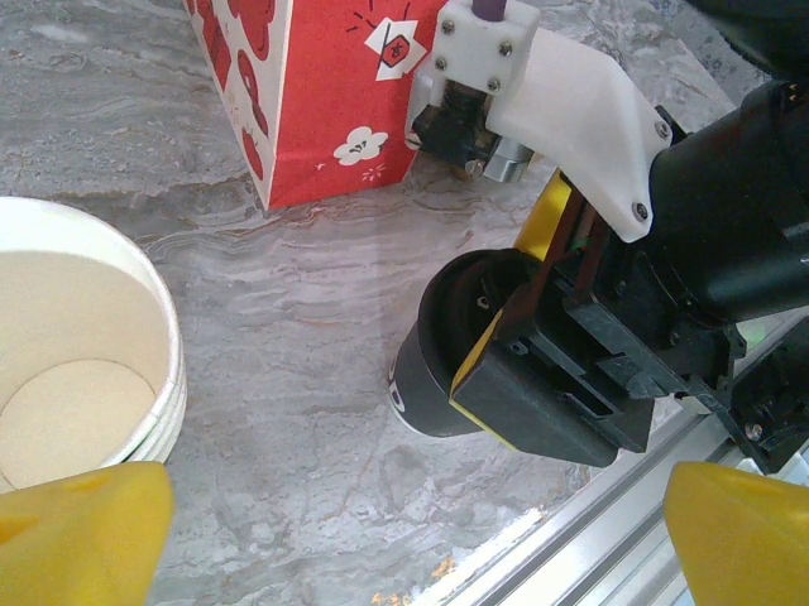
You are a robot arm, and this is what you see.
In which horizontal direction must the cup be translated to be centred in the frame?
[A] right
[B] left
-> [A]
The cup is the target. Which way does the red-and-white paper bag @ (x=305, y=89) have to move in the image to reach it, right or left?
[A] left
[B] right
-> [A]
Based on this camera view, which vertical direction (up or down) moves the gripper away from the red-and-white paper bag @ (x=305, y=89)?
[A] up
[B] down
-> [B]
